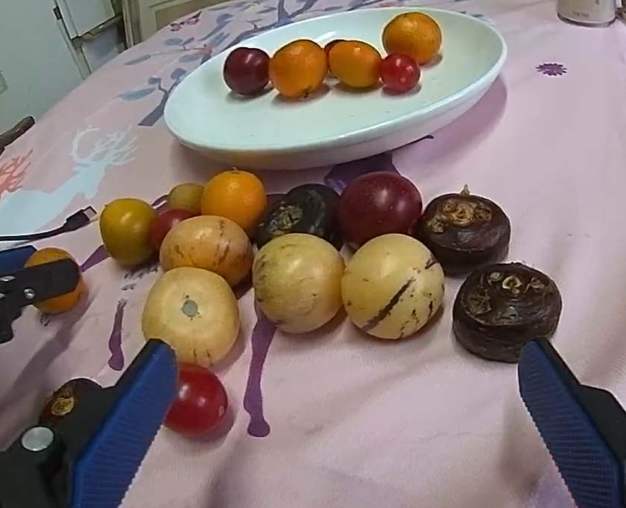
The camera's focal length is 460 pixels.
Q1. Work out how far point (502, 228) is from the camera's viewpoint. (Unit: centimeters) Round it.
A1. 19

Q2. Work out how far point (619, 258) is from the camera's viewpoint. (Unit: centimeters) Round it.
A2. 17

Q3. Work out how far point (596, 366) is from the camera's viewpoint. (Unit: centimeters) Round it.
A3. 14

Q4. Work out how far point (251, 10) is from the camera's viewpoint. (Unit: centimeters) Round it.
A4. 61

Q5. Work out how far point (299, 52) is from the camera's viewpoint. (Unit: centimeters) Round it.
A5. 32

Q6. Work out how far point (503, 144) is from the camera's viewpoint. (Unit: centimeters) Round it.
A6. 25

